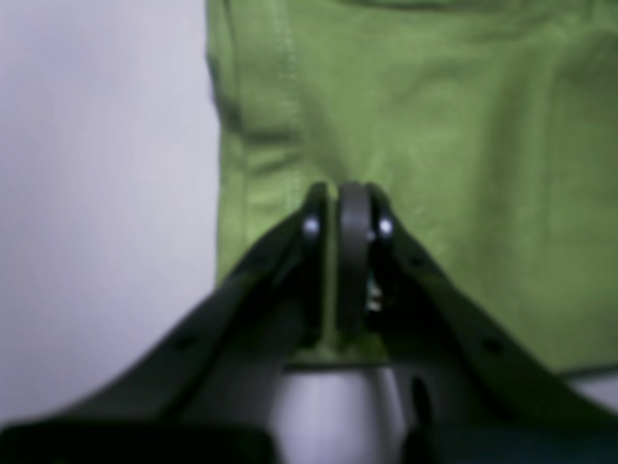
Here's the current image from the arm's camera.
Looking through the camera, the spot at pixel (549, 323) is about 12.6 centimeters away.
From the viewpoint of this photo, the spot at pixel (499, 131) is 13.0 centimeters away.
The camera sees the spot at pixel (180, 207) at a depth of 11.5 centimeters.
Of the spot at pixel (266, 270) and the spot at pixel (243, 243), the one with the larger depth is the spot at pixel (243, 243).
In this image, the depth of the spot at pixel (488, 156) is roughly 13.1 centimeters.
